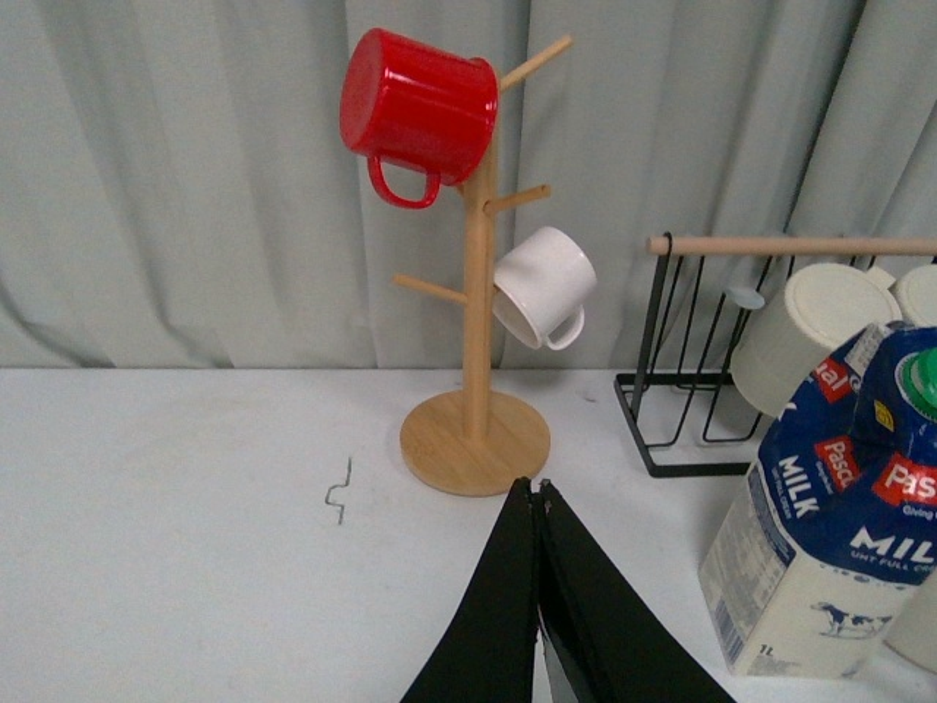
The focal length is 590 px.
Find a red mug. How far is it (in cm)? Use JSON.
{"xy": [417, 110], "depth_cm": 30.5}
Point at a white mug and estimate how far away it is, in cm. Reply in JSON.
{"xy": [545, 279], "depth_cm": 42.0}
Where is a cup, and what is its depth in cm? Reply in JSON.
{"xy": [827, 300], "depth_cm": 38.4}
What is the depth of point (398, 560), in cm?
40.0
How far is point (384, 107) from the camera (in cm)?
29.8
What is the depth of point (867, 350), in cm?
27.4
